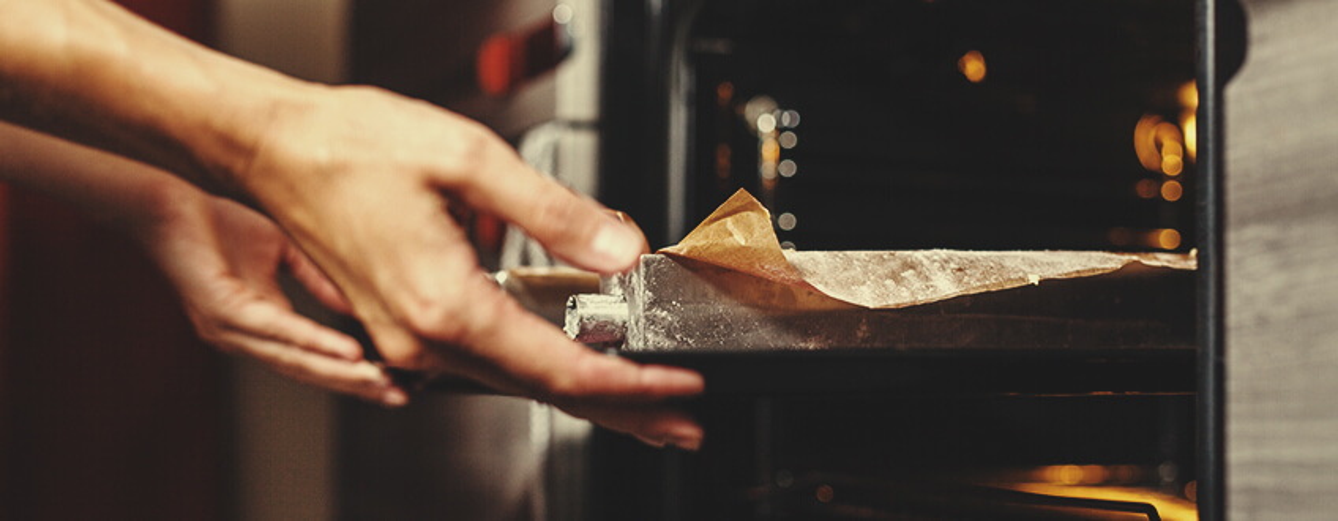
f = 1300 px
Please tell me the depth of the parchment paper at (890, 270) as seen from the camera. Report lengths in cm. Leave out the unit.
56.1

